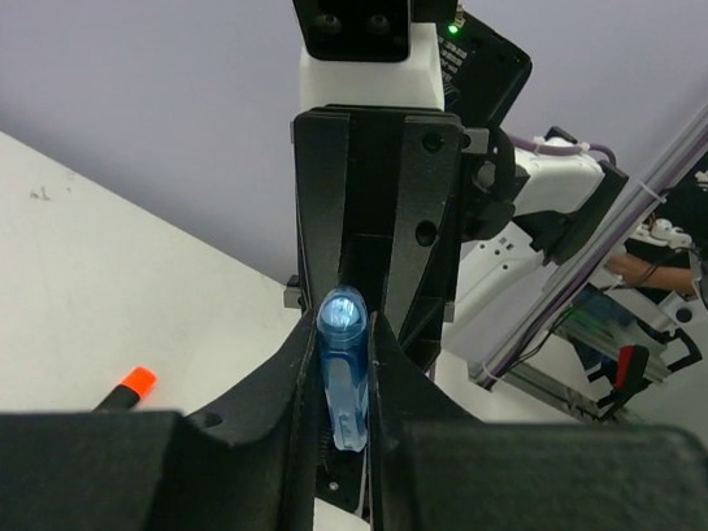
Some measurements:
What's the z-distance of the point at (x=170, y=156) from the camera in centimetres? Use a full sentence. Along the camera's viewing axis, the point at (x=170, y=156) is 80.6 cm out.
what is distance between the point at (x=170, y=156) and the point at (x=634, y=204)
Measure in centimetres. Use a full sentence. The point at (x=634, y=204) lies at a distance from the point at (x=170, y=156) of about 70.5 cm.
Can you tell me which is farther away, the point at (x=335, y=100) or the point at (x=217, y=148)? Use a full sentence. Depth comparison of the point at (x=335, y=100) and the point at (x=217, y=148): the farther is the point at (x=217, y=148).
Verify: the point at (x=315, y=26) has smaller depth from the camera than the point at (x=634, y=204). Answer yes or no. yes
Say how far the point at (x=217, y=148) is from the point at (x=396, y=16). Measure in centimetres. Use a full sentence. Between the point at (x=217, y=148) and the point at (x=396, y=16), the distance is 66.5 cm.
